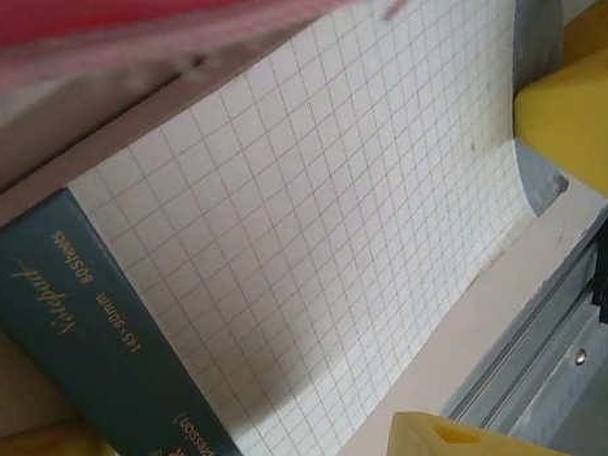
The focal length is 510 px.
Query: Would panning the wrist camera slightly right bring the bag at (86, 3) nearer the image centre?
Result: no
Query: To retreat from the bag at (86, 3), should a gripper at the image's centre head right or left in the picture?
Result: right
